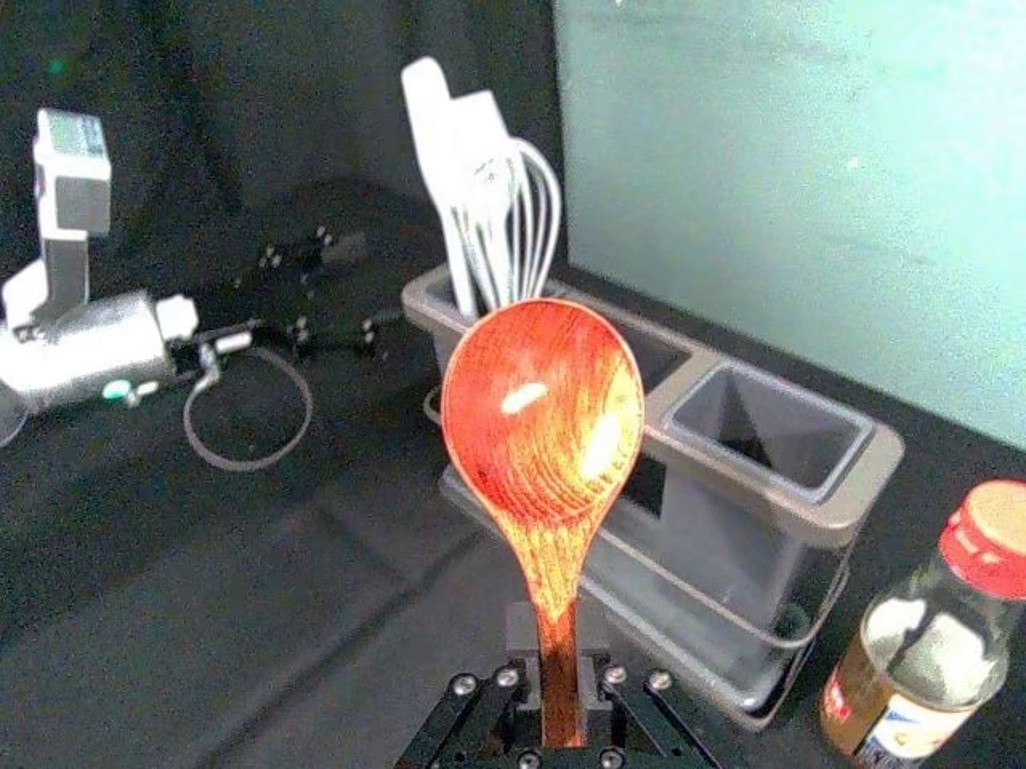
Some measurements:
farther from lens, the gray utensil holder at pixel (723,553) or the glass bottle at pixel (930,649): gray utensil holder
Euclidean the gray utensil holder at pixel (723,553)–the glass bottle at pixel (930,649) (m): 0.077
